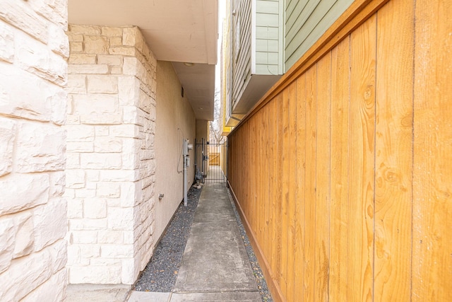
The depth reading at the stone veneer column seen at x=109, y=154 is 231 cm.
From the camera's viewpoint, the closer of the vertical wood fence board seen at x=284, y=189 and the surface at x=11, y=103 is the surface at x=11, y=103.
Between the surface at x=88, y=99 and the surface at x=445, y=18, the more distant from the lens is the surface at x=88, y=99.
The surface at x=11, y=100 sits 110 cm from the camera.
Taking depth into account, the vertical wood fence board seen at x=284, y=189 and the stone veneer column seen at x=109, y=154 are 165 cm apart.
